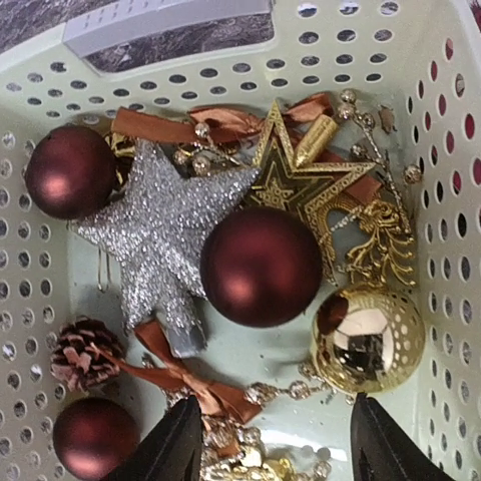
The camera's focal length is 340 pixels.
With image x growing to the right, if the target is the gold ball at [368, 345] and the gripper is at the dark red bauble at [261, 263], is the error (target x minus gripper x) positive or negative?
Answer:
Positive
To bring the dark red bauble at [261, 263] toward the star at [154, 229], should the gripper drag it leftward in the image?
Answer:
Yes
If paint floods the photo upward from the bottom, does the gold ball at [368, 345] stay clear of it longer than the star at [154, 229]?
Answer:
No
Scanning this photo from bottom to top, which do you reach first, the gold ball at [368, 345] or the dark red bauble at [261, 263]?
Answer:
The gold ball
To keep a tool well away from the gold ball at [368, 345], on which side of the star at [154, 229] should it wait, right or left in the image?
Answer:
Left
